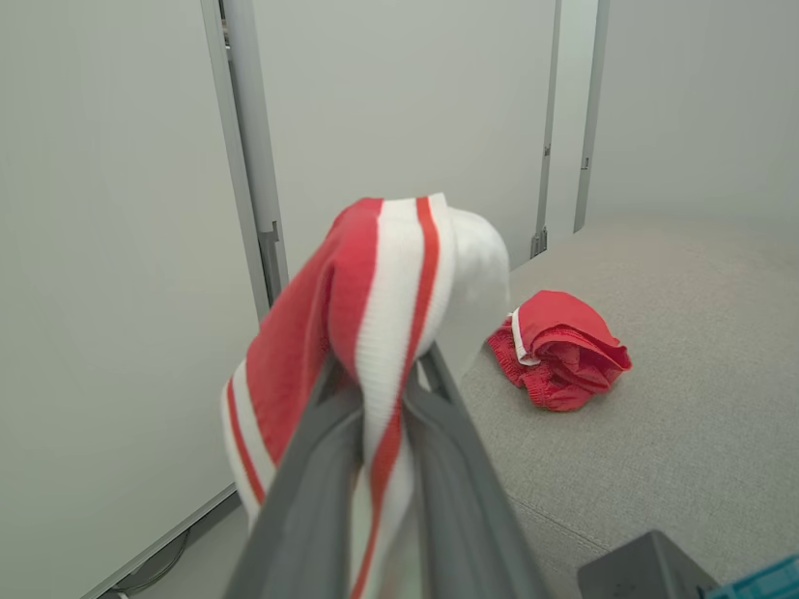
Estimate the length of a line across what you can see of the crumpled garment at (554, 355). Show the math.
True span: about 11.9 cm
Endpoints: (522, 388), (597, 313)
Span in pixels = sqrt((597 - 522)^2 + (388 - 313)^2) = 106 px
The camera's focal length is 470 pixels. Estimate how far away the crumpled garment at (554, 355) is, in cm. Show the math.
Depth = focal length * true span / span in pixels = 470 * 11.9 / 106 = 52.8 cm
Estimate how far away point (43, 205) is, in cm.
50.7
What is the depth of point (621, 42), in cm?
125.9
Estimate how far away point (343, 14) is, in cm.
76.0
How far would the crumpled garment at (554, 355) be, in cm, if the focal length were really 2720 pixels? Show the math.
Depth = focal length * true span / span in pixels = 2720 * 11.9 / 106 = 305.4 cm
